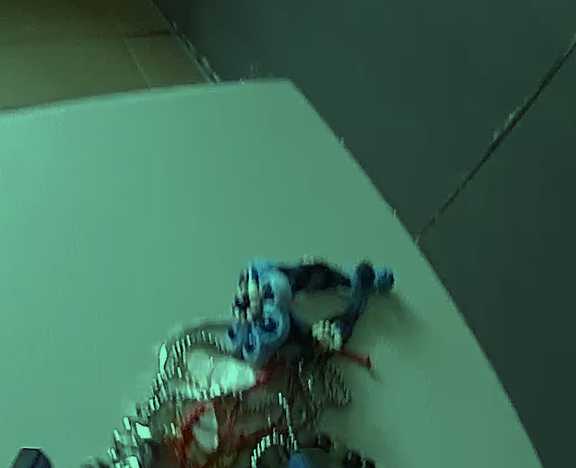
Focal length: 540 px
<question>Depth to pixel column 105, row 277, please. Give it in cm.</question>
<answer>20.4 centimetres</answer>
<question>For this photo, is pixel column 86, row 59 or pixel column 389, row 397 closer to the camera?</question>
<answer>pixel column 389, row 397</answer>
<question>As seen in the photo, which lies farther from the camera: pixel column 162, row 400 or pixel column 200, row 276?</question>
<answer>pixel column 200, row 276</answer>
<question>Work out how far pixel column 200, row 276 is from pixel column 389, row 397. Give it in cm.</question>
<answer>9.6 centimetres</answer>
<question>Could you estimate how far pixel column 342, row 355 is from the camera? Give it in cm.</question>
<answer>22.3 centimetres</answer>
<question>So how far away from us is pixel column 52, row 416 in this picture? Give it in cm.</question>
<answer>16.1 centimetres</answer>
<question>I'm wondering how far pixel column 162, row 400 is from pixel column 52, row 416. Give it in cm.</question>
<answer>4.0 centimetres</answer>
